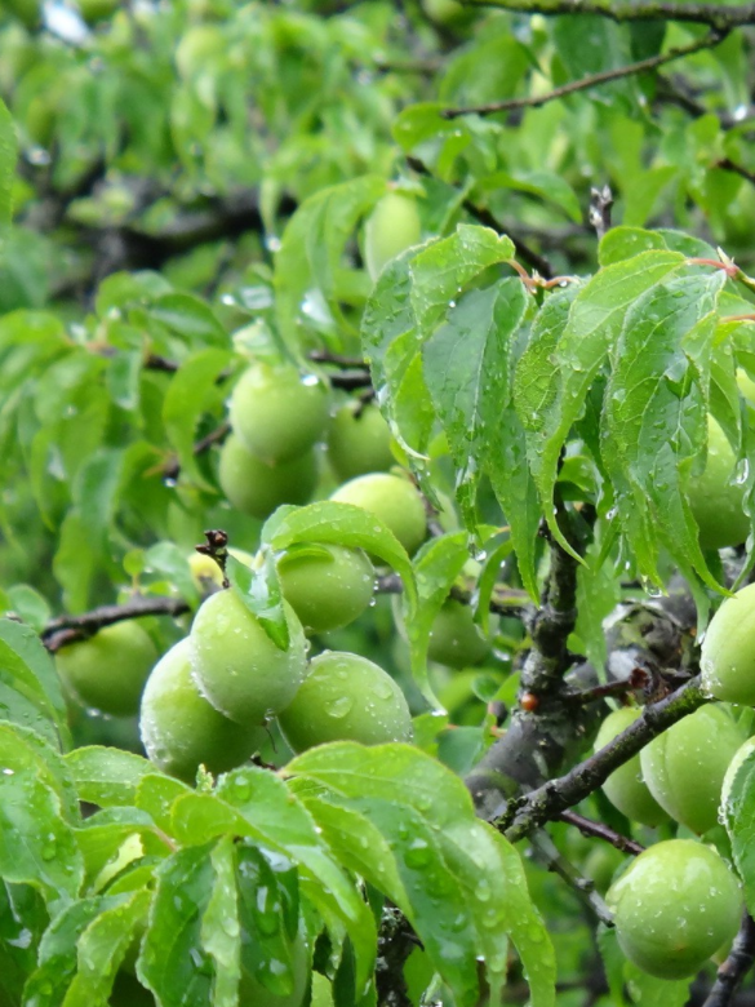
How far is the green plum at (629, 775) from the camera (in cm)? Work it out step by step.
Opposite edges: (618, 708), (650, 828)
Real span ≈ 3.3 cm
Apparent span = √((650 − 618)² + (828 − 708)²) = 124 px
Focal length ≈ 5600 px
Distance = focal length × real span / apparent span = 5600 × 3.3 / 124 = 149.0 cm
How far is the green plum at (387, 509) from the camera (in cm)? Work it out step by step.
Opposite edges: (342, 484), (423, 540)
Real span ≈ 2.8 cm
Apparent span = √((423 − 342)² + (540 − 484)²) = 98 px
Distance = focal length × real span / apparent span = 5600 × 2.8 / 98 = 160.0 cm
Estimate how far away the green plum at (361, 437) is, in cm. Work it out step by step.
Opposite edges: (345, 406), (362, 474)
Real span ≈ 2.1 cm
Apparent span = √((362 − 345)² + (474 − 406)²) = 70 px
Distance = focal length × real span / apparent span = 5600 × 2.1 / 70 = 168.0 cm
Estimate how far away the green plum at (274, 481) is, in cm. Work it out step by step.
Opposite edges: (217, 475), (318, 475)
Real span ≈ 3.1 cm
Apparent span = 318 − 217 = 101 px
Distance = focal length × real span / apparent span = 5600 × 3.1 / 101 = 171.9 cm
